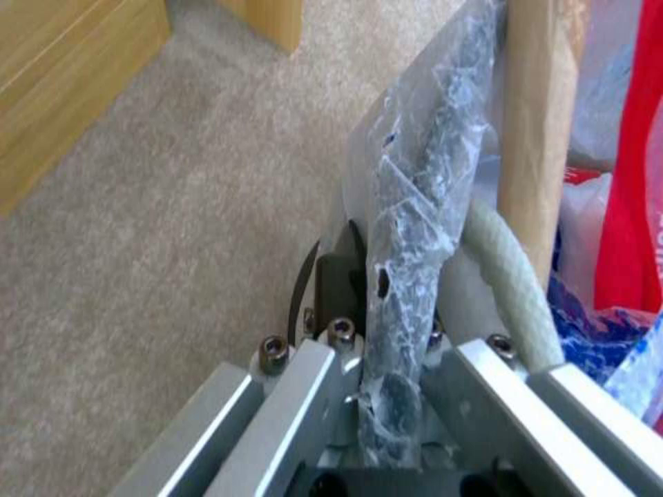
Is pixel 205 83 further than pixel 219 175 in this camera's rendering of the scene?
Yes

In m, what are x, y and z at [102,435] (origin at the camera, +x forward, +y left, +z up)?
(0.320, 0.217, -0.133)

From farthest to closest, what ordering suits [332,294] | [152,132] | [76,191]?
1. [152,132]
2. [76,191]
3. [332,294]

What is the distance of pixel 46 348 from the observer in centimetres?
33.4

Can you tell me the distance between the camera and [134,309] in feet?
1.181

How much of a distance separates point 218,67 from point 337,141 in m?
0.188

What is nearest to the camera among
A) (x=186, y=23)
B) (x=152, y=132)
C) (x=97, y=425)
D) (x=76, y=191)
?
(x=97, y=425)

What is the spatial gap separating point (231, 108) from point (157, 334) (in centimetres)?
24.2

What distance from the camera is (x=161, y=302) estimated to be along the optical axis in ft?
1.205

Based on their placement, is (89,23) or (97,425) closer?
(97,425)

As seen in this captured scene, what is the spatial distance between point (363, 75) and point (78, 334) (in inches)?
17.15

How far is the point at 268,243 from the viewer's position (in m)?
0.410

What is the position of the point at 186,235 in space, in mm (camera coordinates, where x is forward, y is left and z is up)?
(396, 168, 14)

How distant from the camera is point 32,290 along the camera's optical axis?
0.348 m

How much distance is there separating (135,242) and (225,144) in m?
0.142

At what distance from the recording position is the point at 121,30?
0.409 m

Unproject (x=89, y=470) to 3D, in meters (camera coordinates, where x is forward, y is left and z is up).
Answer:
(0.309, 0.222, -0.153)

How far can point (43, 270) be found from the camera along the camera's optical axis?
356 millimetres

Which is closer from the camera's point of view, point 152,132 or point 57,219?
point 57,219

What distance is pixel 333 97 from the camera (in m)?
0.485

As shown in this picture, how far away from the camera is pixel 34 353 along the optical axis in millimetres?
331

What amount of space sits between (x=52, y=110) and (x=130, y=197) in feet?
0.336

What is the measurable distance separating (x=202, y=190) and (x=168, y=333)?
13.5 centimetres
